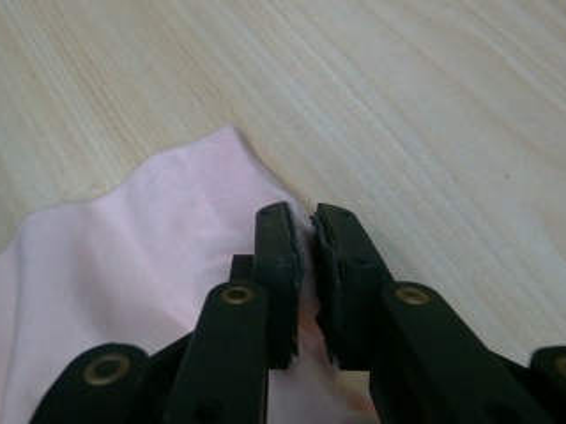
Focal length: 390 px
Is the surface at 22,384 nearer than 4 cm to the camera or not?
No
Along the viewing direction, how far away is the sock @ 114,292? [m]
The sock @ 114,292 sits about 0.098 m away.
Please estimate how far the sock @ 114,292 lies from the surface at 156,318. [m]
I get 0.013 m.
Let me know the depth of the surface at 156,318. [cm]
9.7 cm, roughly.
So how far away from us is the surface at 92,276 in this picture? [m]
The depth is 0.103 m.
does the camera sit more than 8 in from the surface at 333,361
No
